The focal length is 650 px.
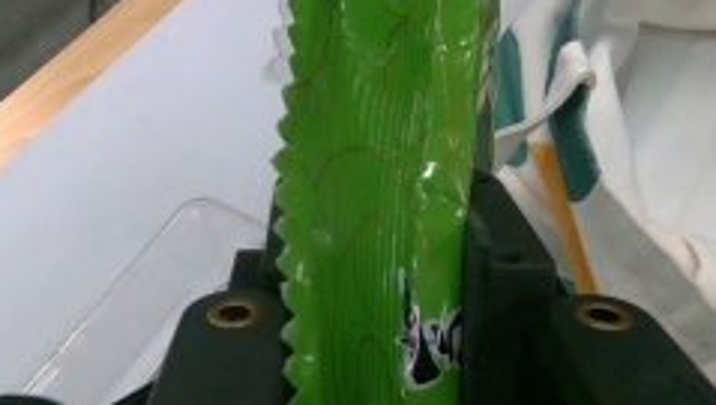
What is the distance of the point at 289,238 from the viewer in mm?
82

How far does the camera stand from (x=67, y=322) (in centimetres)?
33.4

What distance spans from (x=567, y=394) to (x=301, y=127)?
4.5 centimetres

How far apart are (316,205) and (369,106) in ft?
0.050

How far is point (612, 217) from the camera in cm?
24.6

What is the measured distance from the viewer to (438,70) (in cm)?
9.0

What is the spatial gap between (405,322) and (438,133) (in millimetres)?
26

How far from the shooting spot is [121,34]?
1.587 ft

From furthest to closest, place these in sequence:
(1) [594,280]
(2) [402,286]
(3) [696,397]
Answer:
(1) [594,280] → (2) [402,286] → (3) [696,397]

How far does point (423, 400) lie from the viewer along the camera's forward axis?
87 millimetres

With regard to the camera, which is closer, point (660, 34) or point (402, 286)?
point (402, 286)

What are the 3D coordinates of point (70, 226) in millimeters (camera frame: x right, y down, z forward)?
(-165, 14, 368)

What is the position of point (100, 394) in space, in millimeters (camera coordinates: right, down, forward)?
(-126, 94, 309)

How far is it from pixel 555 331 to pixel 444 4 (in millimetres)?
46

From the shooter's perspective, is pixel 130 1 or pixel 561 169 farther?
pixel 130 1

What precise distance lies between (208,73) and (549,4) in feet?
0.719

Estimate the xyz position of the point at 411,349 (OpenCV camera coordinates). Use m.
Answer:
(0.007, 0.020, 0.087)

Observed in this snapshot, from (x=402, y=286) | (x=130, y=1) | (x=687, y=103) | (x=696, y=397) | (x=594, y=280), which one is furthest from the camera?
(x=130, y=1)

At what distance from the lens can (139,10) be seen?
19.67 inches

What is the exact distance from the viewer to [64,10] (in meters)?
1.485

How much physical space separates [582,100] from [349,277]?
8.02 inches

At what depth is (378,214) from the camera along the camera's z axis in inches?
3.42

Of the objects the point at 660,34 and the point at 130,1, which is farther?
the point at 130,1
